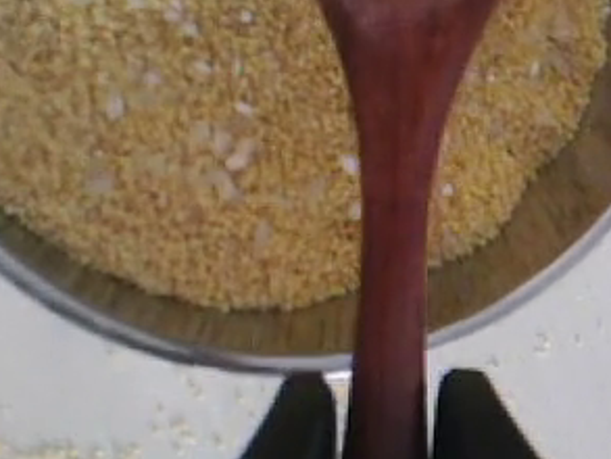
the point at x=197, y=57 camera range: 16.4 cm
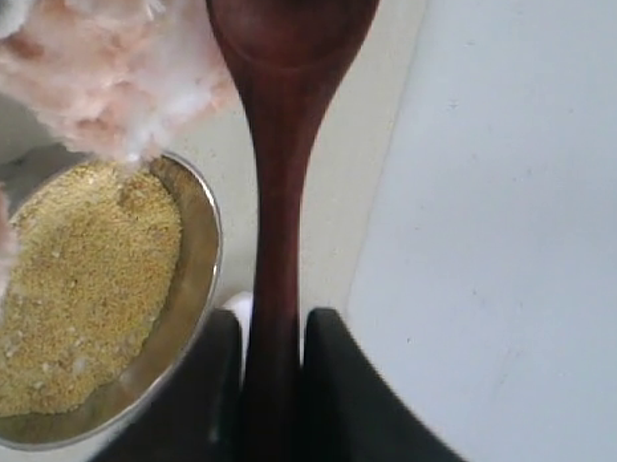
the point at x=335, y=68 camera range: 10.8 cm
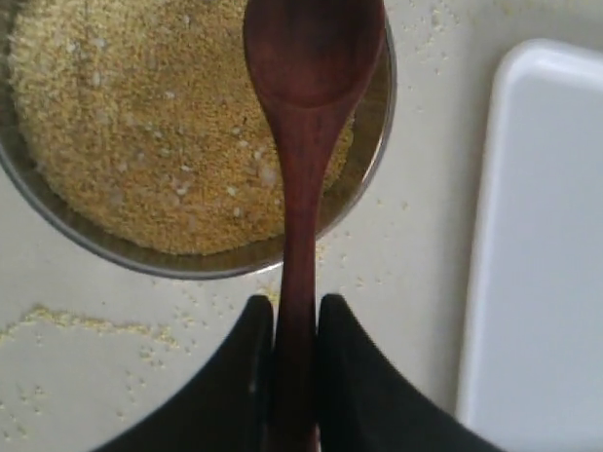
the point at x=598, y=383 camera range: 30.9 cm
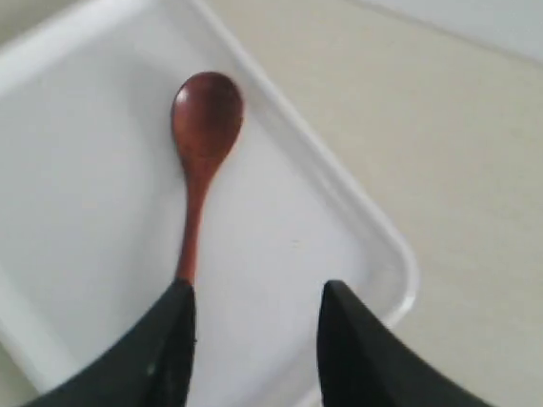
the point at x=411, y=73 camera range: 29.7 cm
